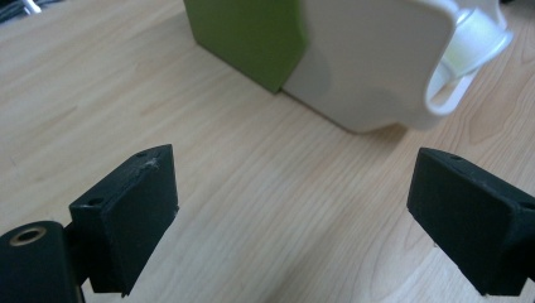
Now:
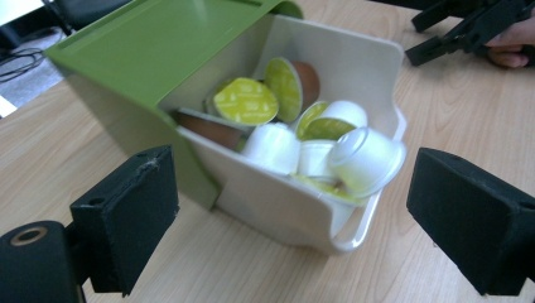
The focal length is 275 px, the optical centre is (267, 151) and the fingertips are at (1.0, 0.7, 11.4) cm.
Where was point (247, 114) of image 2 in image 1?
out of view
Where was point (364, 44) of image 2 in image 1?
out of view
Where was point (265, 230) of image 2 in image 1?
[332, 115]
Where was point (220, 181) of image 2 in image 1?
[307, 38]
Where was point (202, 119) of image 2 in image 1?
out of view
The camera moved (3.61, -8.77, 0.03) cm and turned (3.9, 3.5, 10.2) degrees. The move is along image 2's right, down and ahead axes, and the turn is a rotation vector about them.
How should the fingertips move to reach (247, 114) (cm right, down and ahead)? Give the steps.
In image 1: out of view, so can't triangulate
Depth ≈ 22.0 cm
Right of the camera = (x - centre x) × depth / focal length = (247 - 267) × 22.0 / 275 = -1.6 cm
Down from the camera = (y - centre y) × depth / focal length = (114 - 151) × 22.0 / 275 = -3.0 cm
Offset = (right, down, depth) - fingertips = (-1.6, -3.0, 22.0) - (1.0, 0.7, 11.4) = (-2.6, -3.7, 10.6) cm
Is that point where the fingertips would close? no
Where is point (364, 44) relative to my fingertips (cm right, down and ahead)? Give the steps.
In image 1: out of view, so can't triangulate
Depth ≈ 20.6 cm
Right of the camera = (x - centre x) × depth / focal length = (364 - 267) × 20.6 / 275 = 7.3 cm
Down from the camera = (y - centre y) × depth / focal length = (44 - 151) × 20.6 / 275 = -8.0 cm
Offset = (right, down, depth) - fingertips = (7.3, -8.0, 20.6) - (1.0, 0.7, 11.4) = (6.3, -8.7, 9.2) cm
Is that point where the fingertips would close? no
